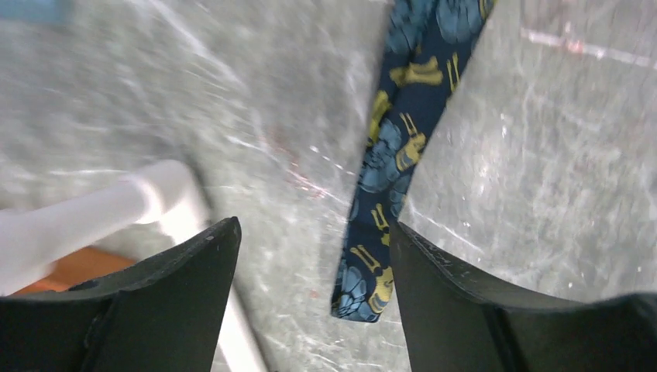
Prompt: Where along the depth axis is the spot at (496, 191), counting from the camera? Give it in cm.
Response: Maybe 22.7 cm.

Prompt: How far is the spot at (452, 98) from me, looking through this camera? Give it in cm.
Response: I'd estimate 21.2 cm.

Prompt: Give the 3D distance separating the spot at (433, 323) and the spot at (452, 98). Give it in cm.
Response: 16.5 cm or so.

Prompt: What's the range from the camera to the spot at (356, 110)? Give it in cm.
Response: I'd say 22.2 cm.

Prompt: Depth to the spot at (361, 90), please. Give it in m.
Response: Around 0.218 m.

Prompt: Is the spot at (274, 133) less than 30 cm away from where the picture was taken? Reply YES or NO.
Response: YES

